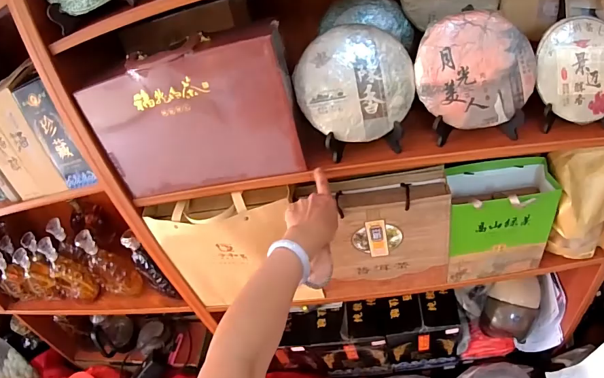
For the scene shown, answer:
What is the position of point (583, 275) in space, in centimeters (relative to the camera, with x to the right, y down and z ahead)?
(70.1, 21.2, 85.9)

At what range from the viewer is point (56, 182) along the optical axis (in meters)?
0.711

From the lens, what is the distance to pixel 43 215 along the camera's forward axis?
104.9cm

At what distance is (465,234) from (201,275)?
0.531 metres

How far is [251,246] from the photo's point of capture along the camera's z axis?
750 millimetres

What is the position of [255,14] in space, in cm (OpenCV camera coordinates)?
(-8.4, -28.7, 64.6)

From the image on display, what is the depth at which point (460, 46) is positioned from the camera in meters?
0.539

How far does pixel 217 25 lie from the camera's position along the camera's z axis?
660mm

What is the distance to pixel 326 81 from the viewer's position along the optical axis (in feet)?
1.959

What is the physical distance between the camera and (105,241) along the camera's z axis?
3.628 ft

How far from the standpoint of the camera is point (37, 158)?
0.669m

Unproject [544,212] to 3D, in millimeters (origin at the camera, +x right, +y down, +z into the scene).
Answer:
(443, 39, 673)

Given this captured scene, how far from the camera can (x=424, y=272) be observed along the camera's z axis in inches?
32.14
